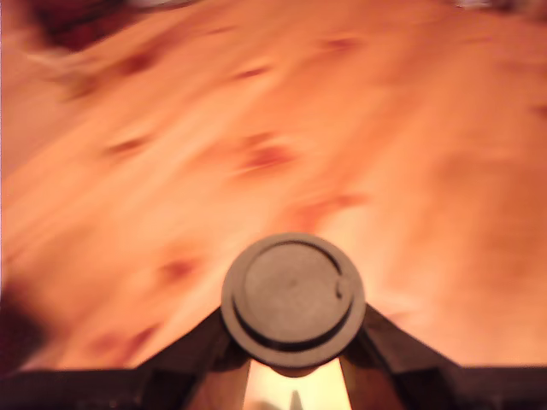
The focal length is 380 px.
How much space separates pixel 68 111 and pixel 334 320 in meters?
0.39

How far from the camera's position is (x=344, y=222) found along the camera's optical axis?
0.30 m

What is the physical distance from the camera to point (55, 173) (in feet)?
1.15

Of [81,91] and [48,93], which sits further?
[81,91]

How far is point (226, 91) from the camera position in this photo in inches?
16.08

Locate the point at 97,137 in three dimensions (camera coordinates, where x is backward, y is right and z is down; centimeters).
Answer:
(-37.7, -17.4, -6.9)

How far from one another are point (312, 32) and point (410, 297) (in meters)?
0.35

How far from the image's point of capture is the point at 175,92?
0.41 m

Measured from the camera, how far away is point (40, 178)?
348mm

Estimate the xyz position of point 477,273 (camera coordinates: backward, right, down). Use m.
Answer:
(-0.267, 0.139, 0.045)

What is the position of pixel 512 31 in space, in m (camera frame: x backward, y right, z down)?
(-0.445, 0.272, -0.205)

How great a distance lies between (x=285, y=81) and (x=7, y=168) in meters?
0.28

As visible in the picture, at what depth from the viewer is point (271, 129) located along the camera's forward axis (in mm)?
370

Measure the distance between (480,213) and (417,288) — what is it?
0.09 m

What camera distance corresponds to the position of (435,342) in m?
0.24

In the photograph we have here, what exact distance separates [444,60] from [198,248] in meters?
0.33

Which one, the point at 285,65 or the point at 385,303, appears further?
the point at 285,65

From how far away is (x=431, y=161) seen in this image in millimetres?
332

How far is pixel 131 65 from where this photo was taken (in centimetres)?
45.0

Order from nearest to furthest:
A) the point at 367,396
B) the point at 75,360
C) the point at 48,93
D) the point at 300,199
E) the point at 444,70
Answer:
the point at 367,396
the point at 75,360
the point at 300,199
the point at 48,93
the point at 444,70

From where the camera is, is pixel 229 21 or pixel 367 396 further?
pixel 229 21

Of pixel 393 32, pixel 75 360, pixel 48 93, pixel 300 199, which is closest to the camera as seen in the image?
pixel 75 360

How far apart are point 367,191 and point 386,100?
0.398 ft
